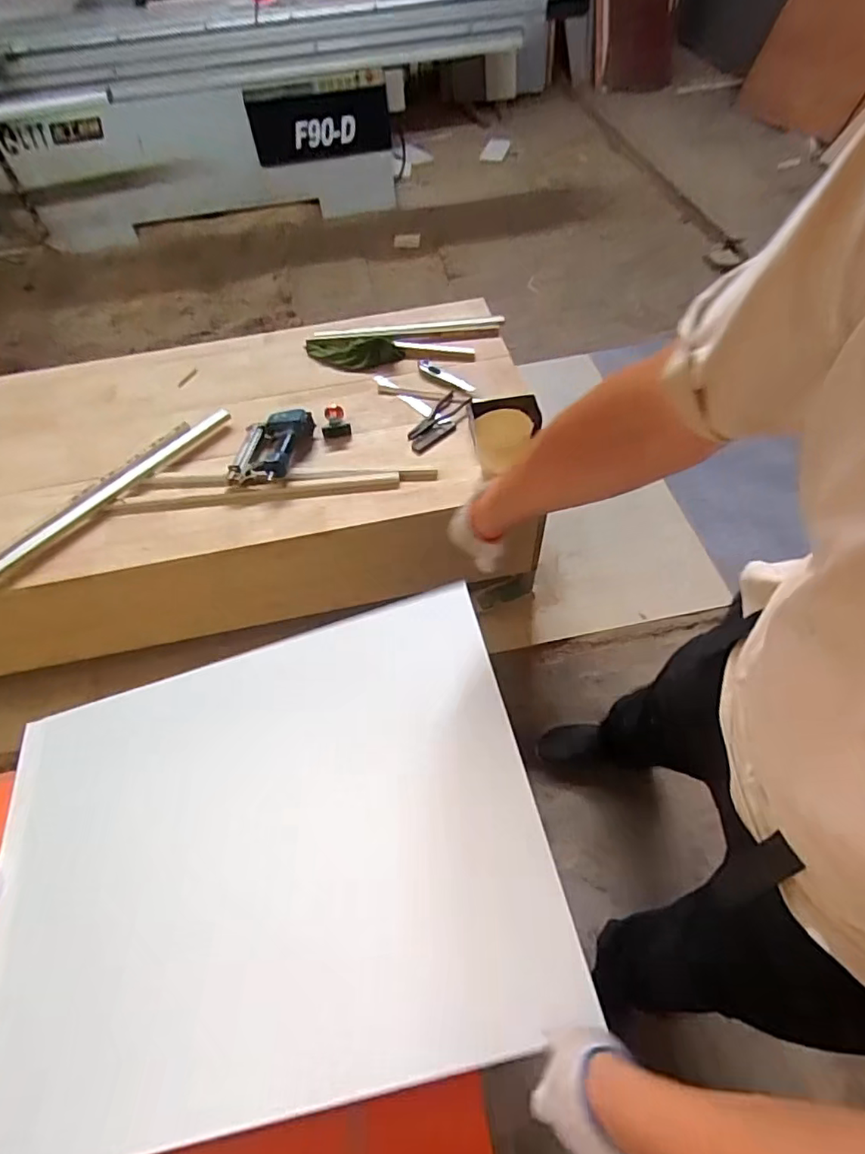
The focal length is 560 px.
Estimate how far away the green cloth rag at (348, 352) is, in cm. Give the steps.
Edges: (308, 356), (401, 352)
Actual span across the view ≈ 26.2 cm
Apparent span = sqrt((401 - 308)^2 + (356 - 352)^2) = 93 px
Distance from the camera = focal length * actual span / apparent span = 560 * 26.2 / 93 = 157.8 cm
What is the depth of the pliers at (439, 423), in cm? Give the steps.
Edges: (468, 396), (413, 453)
Actual span across the view ≈ 19.9 cm
Apparent span = sqrt((468 - 413)^2 + (453 - 396)^2) = 79 px
Distance from the camera = focal length * actual span / apparent span = 560 * 19.9 / 79 = 141.1 cm
